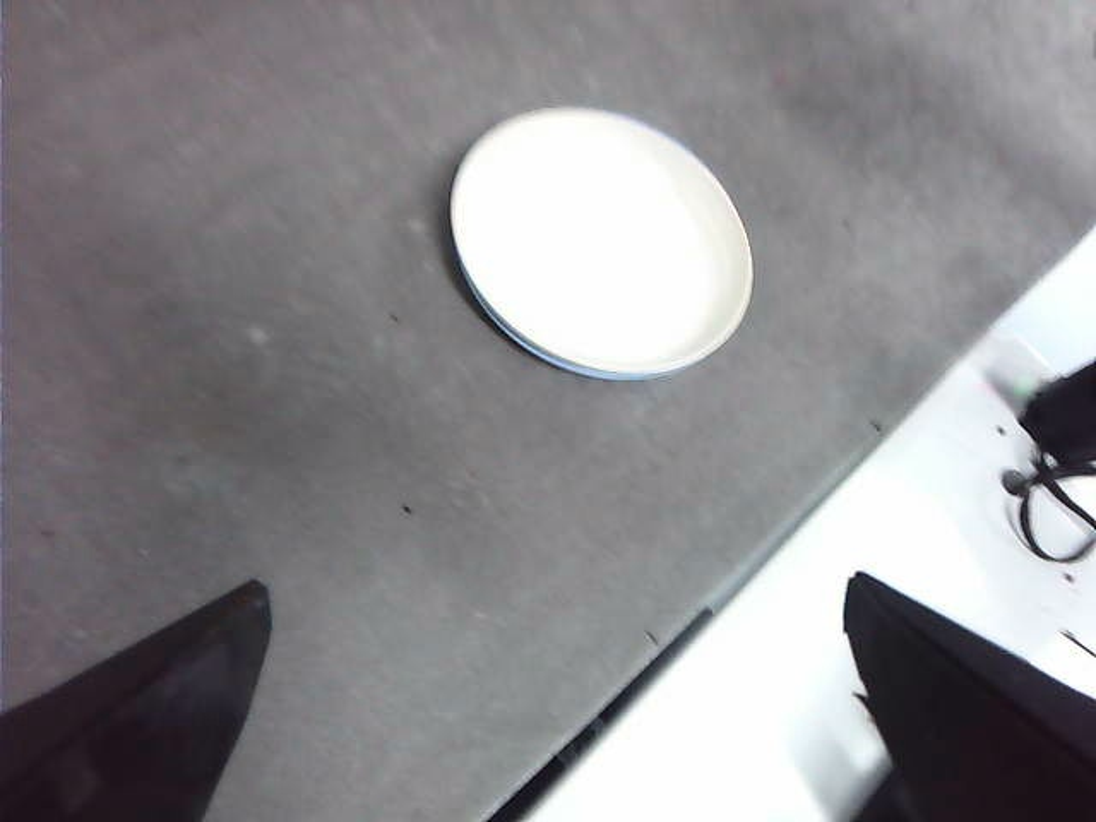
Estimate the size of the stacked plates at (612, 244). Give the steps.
Physical size ≈ 20.1 cm
Opposite edges: (454, 244), (749, 244)
Apparent size = 749 − 454 = 295 px
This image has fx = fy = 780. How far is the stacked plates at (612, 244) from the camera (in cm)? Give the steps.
Distance from the camera = focal length × physical size ÷ apparent size = 780 × 20.1 ÷ 295 = 53.1 cm
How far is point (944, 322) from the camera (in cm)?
57.9
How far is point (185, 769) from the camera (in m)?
0.100
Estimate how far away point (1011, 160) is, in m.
0.655
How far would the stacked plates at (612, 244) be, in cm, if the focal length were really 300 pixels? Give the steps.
Distance from the camera = focal length × physical size ÷ apparent size = 300 × 20.1 ÷ 295 = 20.4 cm
